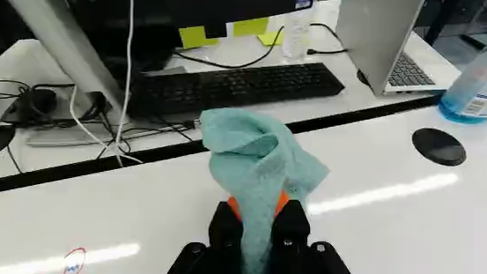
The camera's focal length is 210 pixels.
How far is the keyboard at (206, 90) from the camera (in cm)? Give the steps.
Physical size ≈ 43.0 cm
Opposite edges: (130, 100), (333, 75)
Size in pixels = √((333 - 130)² + (100 - 75)²) = 205 px
Distance from the camera = focal length × physical size / size in pixels = 210 × 43.0 / 205 = 44.0 cm
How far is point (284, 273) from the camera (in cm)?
10.7
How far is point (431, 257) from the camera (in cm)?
27.1
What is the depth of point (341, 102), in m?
0.452
